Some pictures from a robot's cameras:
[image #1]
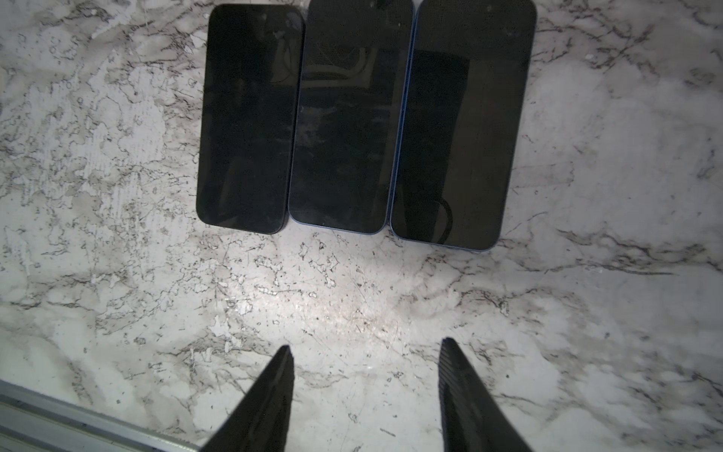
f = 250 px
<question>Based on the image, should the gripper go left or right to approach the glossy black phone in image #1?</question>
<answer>right</answer>
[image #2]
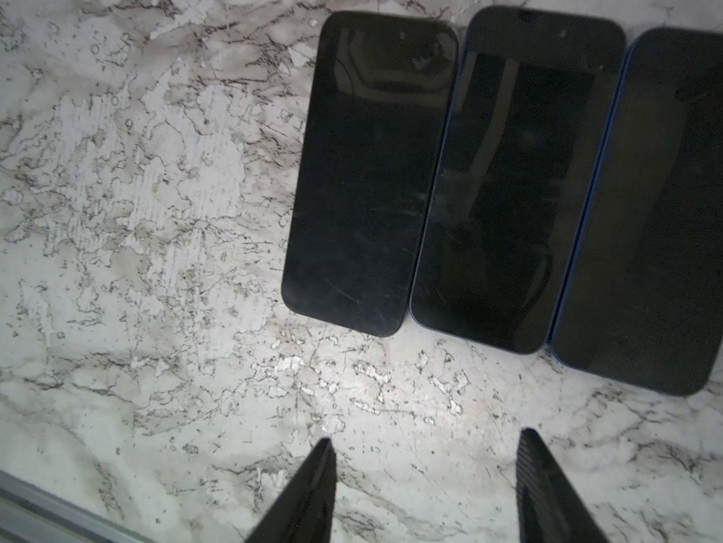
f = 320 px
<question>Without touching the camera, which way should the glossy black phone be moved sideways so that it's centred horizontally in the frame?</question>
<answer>left</answer>
